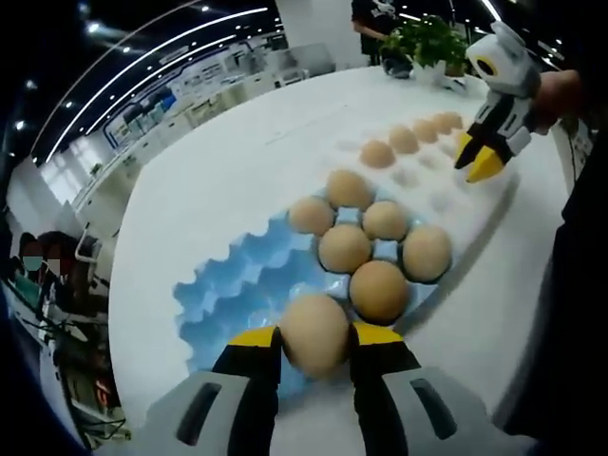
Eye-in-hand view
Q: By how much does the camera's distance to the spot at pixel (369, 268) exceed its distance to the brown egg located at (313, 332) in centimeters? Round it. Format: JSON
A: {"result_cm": 4}
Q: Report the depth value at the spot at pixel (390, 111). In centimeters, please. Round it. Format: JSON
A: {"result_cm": 39}
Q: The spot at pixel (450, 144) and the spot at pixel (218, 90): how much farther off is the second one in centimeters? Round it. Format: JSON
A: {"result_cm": 182}
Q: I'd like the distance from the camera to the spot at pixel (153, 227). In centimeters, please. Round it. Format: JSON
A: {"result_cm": 32}
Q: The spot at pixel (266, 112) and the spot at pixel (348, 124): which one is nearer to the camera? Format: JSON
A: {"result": "spot at pixel (348, 124)"}
